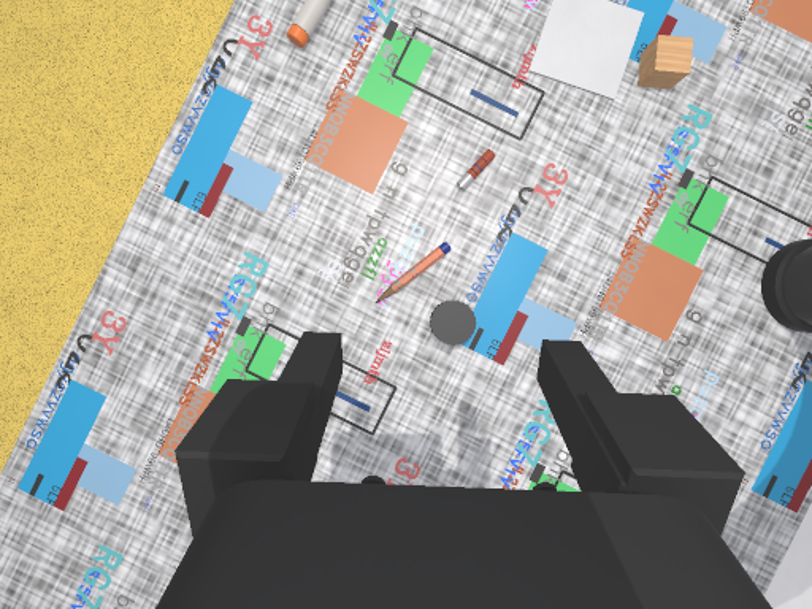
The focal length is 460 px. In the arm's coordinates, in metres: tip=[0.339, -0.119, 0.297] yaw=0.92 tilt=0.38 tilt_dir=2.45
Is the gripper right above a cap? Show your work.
Cap: pixel (452, 322)
Spot straight below the gripper: (419, 320)
Gap right in the picture ≈ 0.031 m
Gap up in the picture ≈ -0.001 m
Picture right, in the arm's axes = (cos(yaw), sin(yaw)) = (cos(0.92), sin(0.92)) = (0.606, 0.796)
Picture up, in the arm's axes = (-sin(yaw), cos(yaw)) = (-0.796, 0.606)
Move = gap right × picture right + gap up × picture up = 0.031 × (0.606, 0.796) + (-0.001) × (-0.796, 0.606) = (0.020, 0.024) m
New position = tip + move = (0.339, -0.119) + (0.020, 0.024) = (0.359, -0.095) m
Length of the move = √(0.020² + 0.024²) = 0.031 m
Lined up (within 0.02 m)? 0.031 ≥ 0.02, so no
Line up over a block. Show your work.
Block: pixel (665, 62)
Spot straight below the gripper: (419, 320)
Gap right in the picture ≈ 0.212 m
Gap up in the picture ≈ 0.238 m
Picture right, in the arm's axes = (cos(yaw), sin(yaw)) = (cos(0.92), sin(0.92)) = (0.606, 0.796)
Picture up, in the arm's axes = (-sin(yaw), cos(yaw)) = (-0.796, 0.606)
Move = gap right × picture right + gap up × picture up = 0.212 × (0.606, 0.796) + 0.238 × (-0.796, 0.606) = (-0.061, 0.313) m
New position = tip + move = (0.339, -0.119) + (-0.061, 0.313) = (0.278, 0.194) m
Length of the move = √((-0.061)² + 0.313²) = 0.319 m
Lined up already (within 0.02 m)? 0.319 ≥ 0.02, so no
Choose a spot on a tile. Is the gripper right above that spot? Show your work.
Tile: pixel (587, 45)
Spot straight below the gripper: (419, 320)
Gap right in the picture ≈ 0.153 m
Gap up in the picture ≈ 0.268 m
Picture right, in the arm's axes = (cos(yaw), sin(yaw)) = (cos(0.92), sin(0.92)) = (0.606, 0.796)
Picture up, in the arm's axes = (-sin(yaw), cos(yaw)) = (-0.796, 0.606)
Move = gap right × picture right + gap up × picture up = 0.153 × (0.606, 0.796) + 0.268 × (-0.796, 0.606) = (-0.121, 0.284) m
New position = tip + move = (0.339, -0.119) + (-0.121, 0.284) = (0.218, 0.165) m
Length of the move = √((-0.121)² + 0.284²) = 0.309 m
Lined up (within 0.02 m)? 0.309 ≥ 0.02, so no
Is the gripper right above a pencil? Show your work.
Pencil: pixel (416, 270)
Spot straight below the gripper: (419, 320)
Gap right in the picture ≈ -0.004 m
Gap up in the picture ≈ 0.047 m
Picture right, in the arm's axes = (cos(yaw), sin(yaw)) = (cos(0.92), sin(0.92)) = (0.606, 0.796)
Picture up, in the arm's axes = (-sin(yaw), cos(yaw)) = (-0.796, 0.606)
Move = gap right × picture right + gap up × picture up = -0.004 × (0.606, 0.796) + 0.047 × (-0.796, 0.606) = (-0.040, 0.025) m
New position = tip + move = (0.339, -0.119) + (-0.040, 0.025) = (0.299, -0.094) m
Length of the move = √((-0.040)² + 0.025²) = 0.047 m
Lined up (within 0.02 m)? 0.047 ≥ 0.02, so no
